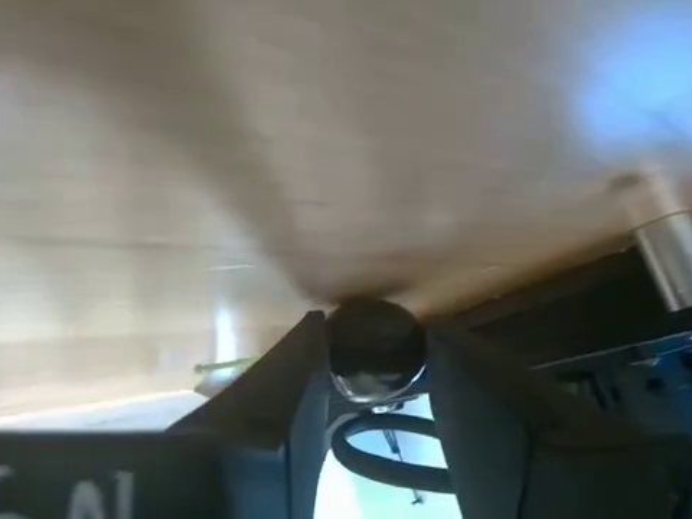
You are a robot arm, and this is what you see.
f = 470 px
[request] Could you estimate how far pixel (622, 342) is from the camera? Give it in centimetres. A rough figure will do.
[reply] 11cm
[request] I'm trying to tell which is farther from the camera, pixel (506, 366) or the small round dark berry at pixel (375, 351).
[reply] The small round dark berry at pixel (375, 351)
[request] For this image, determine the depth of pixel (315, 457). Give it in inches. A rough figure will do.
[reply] 3in
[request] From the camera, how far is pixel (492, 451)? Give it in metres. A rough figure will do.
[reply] 0.07m
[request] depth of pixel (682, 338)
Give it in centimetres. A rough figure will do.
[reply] 11cm
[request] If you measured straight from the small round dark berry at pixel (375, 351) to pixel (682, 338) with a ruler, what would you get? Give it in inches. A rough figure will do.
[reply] 3in
